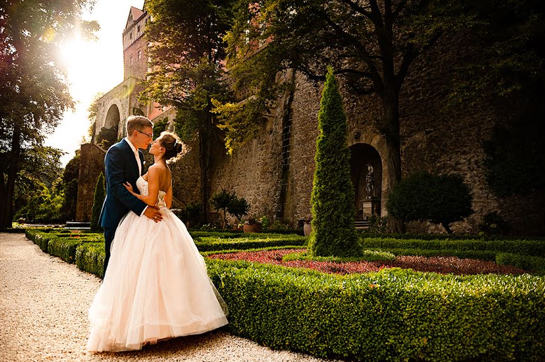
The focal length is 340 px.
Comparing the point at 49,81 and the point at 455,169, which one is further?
the point at 49,81

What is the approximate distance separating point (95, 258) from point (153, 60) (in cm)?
1625

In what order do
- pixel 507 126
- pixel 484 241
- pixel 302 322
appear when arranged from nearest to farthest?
pixel 302 322 → pixel 484 241 → pixel 507 126

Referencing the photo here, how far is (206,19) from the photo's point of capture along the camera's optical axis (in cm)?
1867

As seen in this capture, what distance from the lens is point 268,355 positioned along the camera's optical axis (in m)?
2.79

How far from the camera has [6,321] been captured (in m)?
3.43

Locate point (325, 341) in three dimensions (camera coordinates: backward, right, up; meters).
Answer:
(-2.76, 0.42, -1.29)

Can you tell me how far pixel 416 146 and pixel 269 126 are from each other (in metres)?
8.66

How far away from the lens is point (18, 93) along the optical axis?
53.3 feet

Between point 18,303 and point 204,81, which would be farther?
point 204,81

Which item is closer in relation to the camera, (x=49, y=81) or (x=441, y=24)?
(x=441, y=24)

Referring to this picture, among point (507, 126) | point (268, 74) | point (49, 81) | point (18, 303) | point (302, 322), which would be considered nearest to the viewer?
point (302, 322)

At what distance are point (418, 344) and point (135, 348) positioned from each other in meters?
2.09

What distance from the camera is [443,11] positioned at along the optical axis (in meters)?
7.95

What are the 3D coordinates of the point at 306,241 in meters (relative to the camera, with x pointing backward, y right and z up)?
(-8.20, 0.81, -1.45)

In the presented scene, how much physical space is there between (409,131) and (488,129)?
2537 millimetres

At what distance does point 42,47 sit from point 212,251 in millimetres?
17125

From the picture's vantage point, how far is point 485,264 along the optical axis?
5038 millimetres

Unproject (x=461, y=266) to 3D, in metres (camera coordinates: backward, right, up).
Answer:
(-4.85, 2.65, -1.19)

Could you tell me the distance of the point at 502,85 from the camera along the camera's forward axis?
26.8 ft

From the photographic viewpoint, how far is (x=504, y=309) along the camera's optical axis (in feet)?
8.39

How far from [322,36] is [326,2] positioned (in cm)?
95

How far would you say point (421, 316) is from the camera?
2.57m
